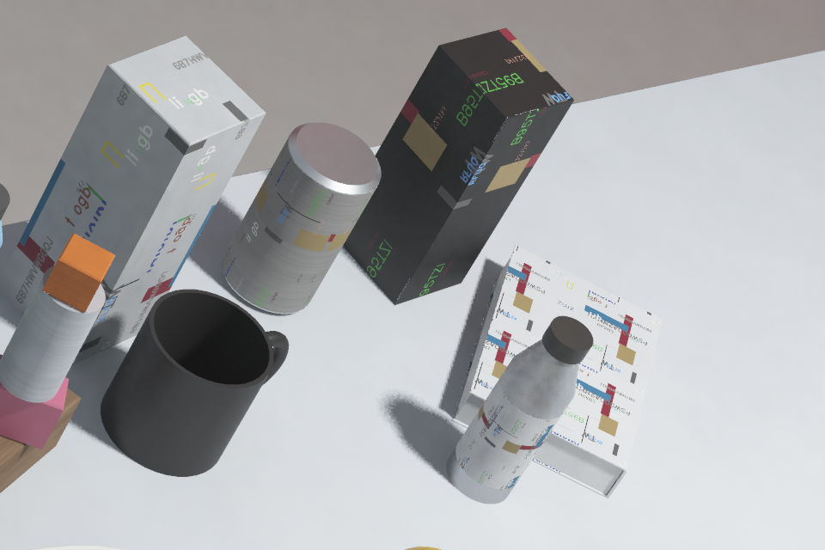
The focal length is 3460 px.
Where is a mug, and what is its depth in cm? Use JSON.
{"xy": [189, 381], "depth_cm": 209.8}
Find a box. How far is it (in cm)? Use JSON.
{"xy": [455, 163], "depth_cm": 229.7}
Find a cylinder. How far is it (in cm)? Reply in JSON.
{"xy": [45, 345], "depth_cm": 198.8}
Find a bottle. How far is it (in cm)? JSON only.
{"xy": [519, 413], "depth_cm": 220.7}
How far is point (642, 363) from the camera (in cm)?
238.9
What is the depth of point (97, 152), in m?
2.11
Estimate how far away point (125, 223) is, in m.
2.12
